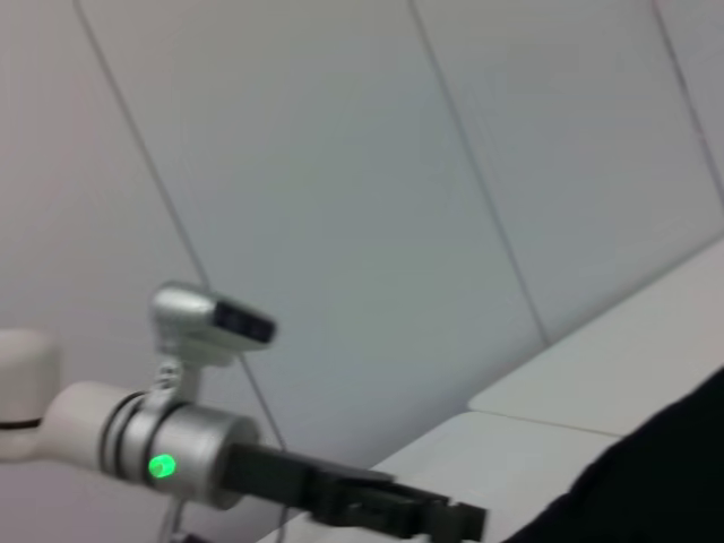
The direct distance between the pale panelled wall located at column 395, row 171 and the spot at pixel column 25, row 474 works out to 553 millimeters.
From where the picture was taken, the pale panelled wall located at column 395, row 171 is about 896 millimeters away.
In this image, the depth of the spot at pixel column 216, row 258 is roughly 813 millimeters.
